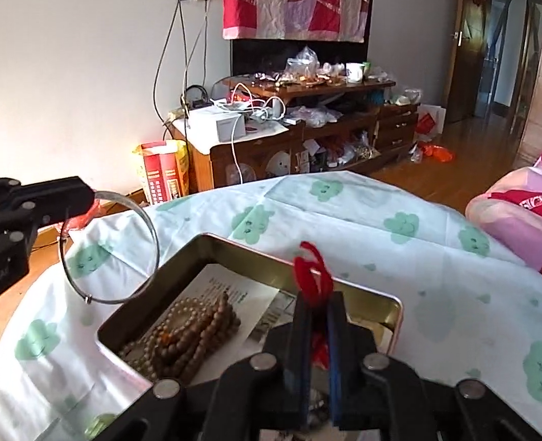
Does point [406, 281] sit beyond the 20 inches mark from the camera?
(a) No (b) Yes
a
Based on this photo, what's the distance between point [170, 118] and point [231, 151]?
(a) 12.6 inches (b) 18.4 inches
b
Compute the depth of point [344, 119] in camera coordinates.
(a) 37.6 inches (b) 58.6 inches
b
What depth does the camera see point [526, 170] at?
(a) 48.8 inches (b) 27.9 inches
b
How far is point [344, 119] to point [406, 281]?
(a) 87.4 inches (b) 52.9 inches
b
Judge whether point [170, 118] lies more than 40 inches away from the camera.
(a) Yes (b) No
a
